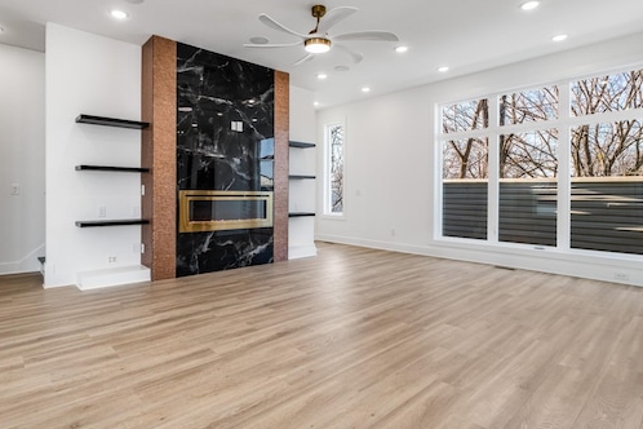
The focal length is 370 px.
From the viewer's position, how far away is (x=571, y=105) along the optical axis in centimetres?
560

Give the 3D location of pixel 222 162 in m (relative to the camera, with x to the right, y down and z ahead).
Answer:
(-1.45, -0.76, 5.28)

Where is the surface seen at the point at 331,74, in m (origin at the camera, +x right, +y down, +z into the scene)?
(0.15, -2.36, 6.18)

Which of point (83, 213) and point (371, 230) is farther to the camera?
point (371, 230)

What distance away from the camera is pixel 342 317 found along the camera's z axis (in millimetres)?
3492

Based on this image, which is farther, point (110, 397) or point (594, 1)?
point (594, 1)

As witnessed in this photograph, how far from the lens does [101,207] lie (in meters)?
4.56

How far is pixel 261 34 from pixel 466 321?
3.94m

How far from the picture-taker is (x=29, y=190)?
485cm

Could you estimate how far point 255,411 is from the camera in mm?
1970

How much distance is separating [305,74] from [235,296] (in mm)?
3919

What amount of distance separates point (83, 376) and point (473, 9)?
4.83 meters

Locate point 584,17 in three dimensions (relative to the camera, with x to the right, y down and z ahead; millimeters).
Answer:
(2974, -2253, 4378)

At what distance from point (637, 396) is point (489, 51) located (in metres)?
4.53

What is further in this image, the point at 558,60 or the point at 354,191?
the point at 354,191

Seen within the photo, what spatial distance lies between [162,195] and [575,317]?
4654mm

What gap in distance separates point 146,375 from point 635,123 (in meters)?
6.29

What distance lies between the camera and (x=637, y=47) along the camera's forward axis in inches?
194

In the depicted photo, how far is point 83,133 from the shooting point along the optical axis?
4.36m

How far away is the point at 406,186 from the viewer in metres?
7.32

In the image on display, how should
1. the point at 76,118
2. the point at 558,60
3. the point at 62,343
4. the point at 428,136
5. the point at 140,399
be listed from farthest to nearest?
1. the point at 428,136
2. the point at 558,60
3. the point at 76,118
4. the point at 62,343
5. the point at 140,399

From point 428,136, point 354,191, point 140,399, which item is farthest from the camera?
point 354,191

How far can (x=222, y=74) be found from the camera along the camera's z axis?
520cm
